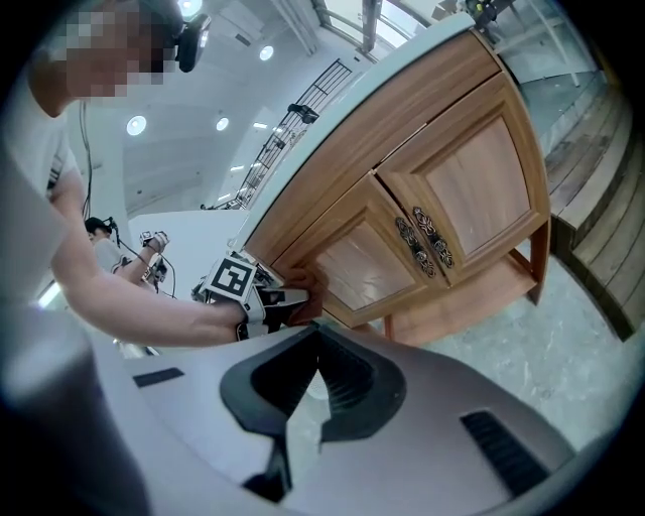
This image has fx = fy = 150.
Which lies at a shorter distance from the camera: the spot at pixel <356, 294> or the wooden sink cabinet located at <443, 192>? The wooden sink cabinet located at <443, 192>
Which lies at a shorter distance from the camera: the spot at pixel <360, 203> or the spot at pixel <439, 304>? The spot at pixel <360, 203>
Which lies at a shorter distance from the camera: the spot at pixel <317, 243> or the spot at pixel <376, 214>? The spot at pixel <376, 214>
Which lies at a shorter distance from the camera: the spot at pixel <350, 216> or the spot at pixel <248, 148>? The spot at pixel <350, 216>
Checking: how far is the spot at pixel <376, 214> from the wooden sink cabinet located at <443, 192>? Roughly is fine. Approximately 109 mm
